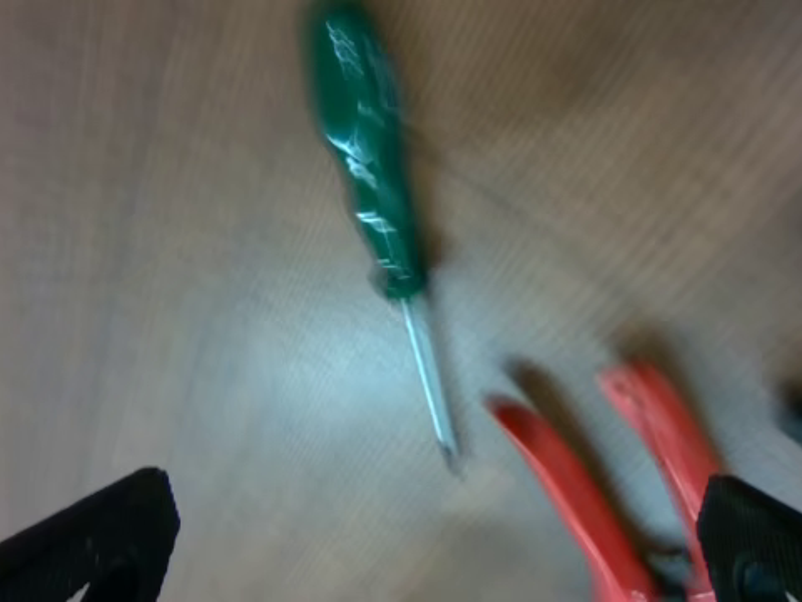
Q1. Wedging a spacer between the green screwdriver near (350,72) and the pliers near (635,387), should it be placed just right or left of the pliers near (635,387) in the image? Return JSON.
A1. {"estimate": "left"}

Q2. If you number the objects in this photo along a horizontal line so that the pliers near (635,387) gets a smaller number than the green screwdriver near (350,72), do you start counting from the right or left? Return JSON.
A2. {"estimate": "right"}

